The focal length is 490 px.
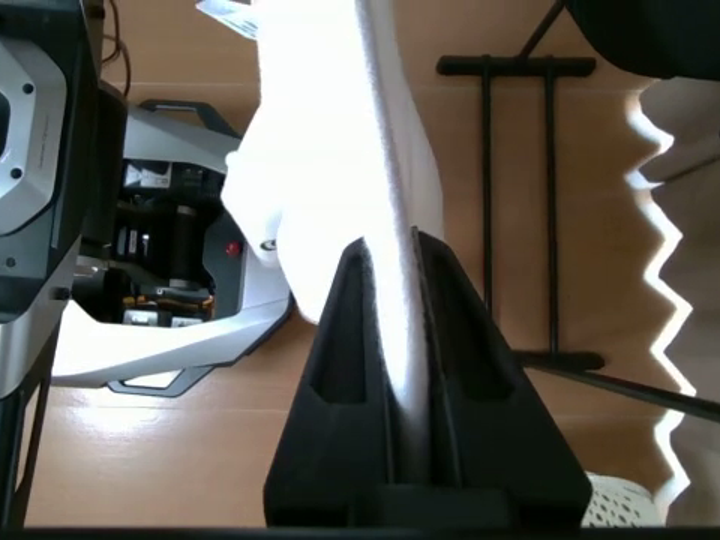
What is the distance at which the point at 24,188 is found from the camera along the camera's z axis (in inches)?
13.15

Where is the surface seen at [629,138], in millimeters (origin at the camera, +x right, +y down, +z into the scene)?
(642, -313, 1139)

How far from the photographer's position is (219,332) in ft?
2.998

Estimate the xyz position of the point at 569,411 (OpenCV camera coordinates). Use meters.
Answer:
(0.484, 0.328, 1.105)

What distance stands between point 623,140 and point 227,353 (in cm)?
102.4

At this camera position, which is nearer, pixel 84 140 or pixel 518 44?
pixel 84 140

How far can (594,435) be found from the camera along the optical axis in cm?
109.7

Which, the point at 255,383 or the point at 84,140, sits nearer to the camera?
the point at 84,140

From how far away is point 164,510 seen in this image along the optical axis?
3.704 feet

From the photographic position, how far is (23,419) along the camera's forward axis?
0.308 m

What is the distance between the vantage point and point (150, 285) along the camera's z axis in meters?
1.038

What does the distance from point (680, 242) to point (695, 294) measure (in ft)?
0.415

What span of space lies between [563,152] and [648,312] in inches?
16.67

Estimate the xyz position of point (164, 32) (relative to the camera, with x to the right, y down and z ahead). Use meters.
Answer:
(-0.491, -0.596, 1.194)

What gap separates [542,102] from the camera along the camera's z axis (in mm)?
1159

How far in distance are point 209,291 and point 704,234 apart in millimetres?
1142

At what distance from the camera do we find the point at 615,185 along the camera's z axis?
1.132 metres

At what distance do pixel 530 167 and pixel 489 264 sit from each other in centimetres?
25.5

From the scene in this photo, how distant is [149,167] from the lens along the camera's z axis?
1.014 m

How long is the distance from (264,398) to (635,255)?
93.0 centimetres

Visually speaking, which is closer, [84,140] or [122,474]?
[84,140]
